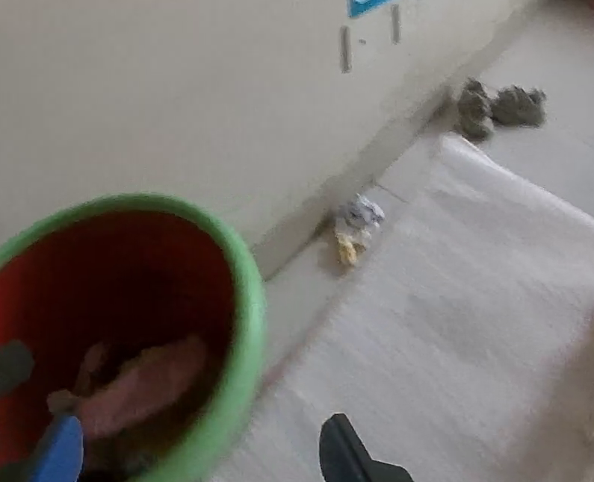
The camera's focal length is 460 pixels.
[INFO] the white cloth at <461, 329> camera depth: 27.9 cm
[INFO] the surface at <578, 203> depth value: 94.7 cm
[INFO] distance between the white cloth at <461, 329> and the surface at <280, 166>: 50.3 cm
